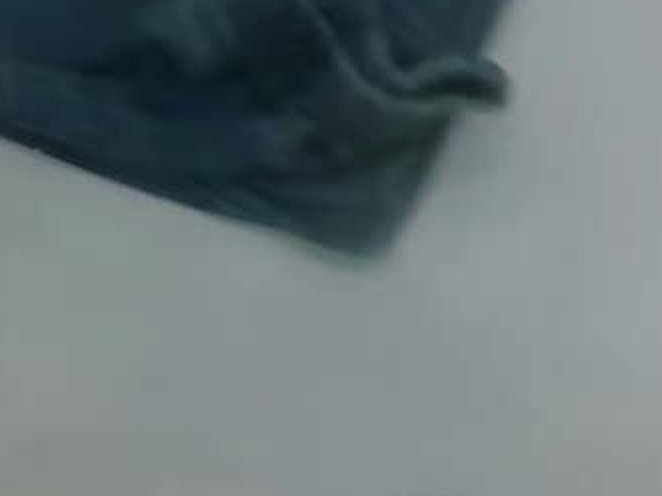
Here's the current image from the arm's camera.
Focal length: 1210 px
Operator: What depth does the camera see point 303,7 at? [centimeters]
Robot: Roughly 52 cm.
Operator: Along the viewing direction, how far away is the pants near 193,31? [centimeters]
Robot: Roughly 55 cm.
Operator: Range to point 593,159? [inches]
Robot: Roughly 23 in.
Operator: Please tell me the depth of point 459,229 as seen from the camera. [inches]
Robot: Roughly 22 in.
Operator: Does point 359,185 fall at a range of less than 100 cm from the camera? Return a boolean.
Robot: True
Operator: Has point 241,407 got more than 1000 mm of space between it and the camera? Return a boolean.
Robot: False
